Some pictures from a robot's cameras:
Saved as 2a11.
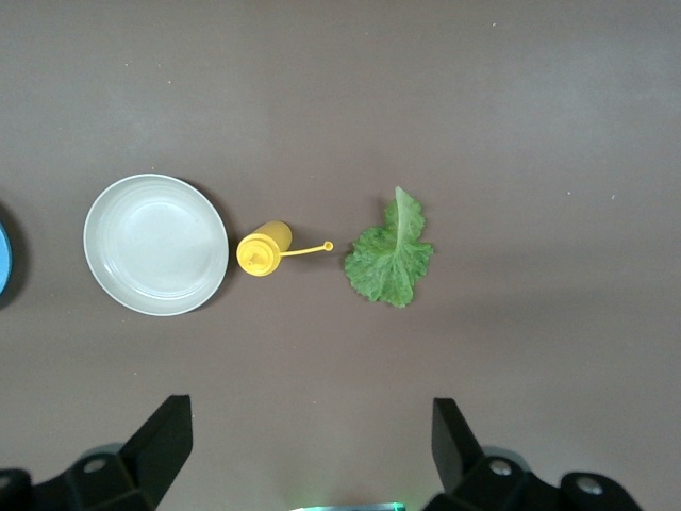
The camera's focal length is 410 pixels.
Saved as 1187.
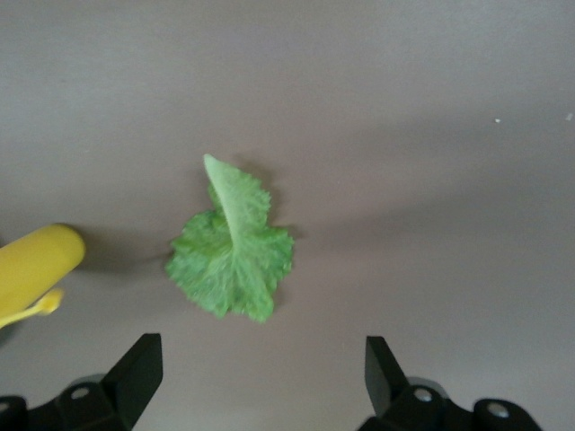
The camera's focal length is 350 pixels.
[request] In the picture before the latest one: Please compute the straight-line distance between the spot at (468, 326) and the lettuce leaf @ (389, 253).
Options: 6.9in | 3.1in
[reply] 6.9in
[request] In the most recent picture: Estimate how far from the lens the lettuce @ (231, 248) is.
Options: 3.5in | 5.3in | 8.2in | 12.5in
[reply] 12.5in
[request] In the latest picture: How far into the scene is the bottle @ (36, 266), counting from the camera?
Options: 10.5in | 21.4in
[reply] 10.5in
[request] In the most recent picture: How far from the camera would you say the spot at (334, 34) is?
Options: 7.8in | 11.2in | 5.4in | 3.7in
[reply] 11.2in
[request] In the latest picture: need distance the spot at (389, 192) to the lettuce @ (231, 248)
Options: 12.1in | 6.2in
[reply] 6.2in
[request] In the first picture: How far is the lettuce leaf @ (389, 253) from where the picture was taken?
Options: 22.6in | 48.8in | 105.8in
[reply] 22.6in
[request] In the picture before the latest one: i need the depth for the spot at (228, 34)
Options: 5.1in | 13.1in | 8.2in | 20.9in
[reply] 20.9in
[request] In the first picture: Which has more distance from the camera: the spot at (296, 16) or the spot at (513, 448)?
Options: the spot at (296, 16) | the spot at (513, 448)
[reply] the spot at (513, 448)
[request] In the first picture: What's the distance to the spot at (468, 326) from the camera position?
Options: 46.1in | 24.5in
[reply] 24.5in
